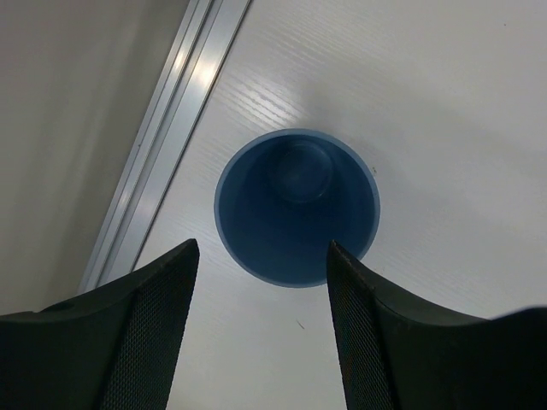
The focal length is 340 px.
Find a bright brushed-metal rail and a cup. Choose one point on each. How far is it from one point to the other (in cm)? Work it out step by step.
Bright brushed-metal rail: at (171, 111), depth ~ 30.7 cm
Cup: at (295, 205), depth ~ 30.1 cm
Offset across the image ~ 14.2 cm
Depth offset = 30.7 - 30.1 = 0.6 cm
Total distance = sqrt(offset across the image**2 + depth offset**2) = sqrt(14.2**2 + 0.6**2) = 14.2 cm
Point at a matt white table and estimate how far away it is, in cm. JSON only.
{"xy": [427, 86], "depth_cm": 26.9}
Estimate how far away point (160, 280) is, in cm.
9.9
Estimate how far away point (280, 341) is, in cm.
35.0
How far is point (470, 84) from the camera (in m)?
0.266
